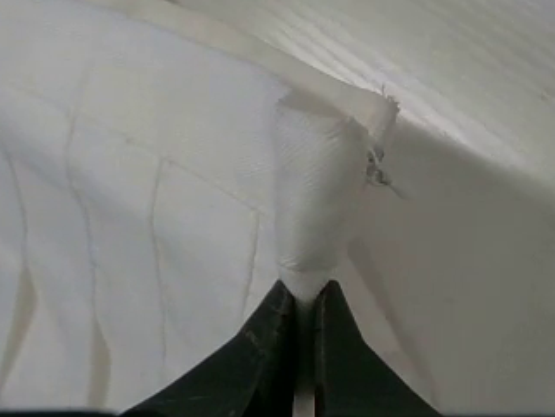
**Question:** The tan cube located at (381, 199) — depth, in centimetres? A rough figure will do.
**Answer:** not found

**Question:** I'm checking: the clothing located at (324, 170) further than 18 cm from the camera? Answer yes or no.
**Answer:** no

